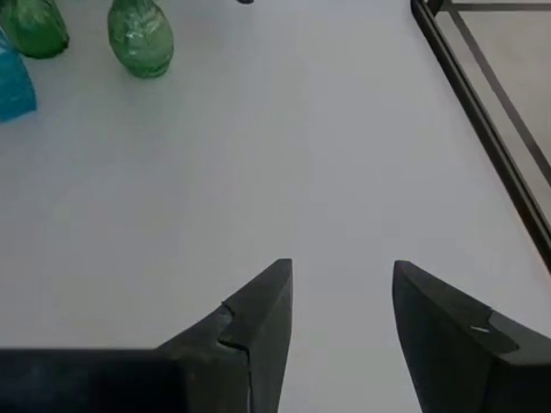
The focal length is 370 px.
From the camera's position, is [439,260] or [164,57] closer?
[439,260]

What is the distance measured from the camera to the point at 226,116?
0.492m

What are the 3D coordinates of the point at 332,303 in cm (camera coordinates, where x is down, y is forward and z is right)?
(10.6, 40.1, 6.3)

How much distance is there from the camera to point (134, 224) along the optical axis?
0.417 m

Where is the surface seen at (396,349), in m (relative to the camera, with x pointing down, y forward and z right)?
(0.154, 0.386, 0.130)

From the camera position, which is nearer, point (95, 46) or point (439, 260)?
point (439, 260)

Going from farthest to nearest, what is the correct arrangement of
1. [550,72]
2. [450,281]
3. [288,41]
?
1. [550,72]
2. [288,41]
3. [450,281]

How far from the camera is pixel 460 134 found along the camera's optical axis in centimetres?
53.0

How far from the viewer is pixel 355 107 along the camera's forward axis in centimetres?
52.6

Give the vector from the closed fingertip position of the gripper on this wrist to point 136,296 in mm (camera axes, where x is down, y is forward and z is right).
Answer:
(71, 277, -159)

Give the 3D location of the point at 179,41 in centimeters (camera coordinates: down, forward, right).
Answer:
(-23.3, 53.9, -13.4)

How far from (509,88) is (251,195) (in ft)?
6.563

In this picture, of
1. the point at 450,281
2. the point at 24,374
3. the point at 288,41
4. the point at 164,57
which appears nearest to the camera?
the point at 24,374

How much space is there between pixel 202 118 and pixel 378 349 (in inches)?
13.71

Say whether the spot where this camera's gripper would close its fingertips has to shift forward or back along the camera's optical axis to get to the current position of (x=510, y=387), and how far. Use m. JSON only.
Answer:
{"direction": "back", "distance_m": 0.057}

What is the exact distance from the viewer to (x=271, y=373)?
75 mm

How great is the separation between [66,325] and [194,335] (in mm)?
366

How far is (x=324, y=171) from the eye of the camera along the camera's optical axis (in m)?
0.474

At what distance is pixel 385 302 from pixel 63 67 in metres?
0.493

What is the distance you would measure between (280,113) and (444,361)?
1.521 feet

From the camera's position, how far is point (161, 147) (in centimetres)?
46.2

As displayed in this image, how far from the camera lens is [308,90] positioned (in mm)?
529

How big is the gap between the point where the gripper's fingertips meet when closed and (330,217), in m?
0.342

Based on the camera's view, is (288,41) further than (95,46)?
Yes

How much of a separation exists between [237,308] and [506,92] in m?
2.246

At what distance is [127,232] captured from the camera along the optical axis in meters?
0.412

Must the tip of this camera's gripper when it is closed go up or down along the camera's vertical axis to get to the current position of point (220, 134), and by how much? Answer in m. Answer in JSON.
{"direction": "up", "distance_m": 0.110}
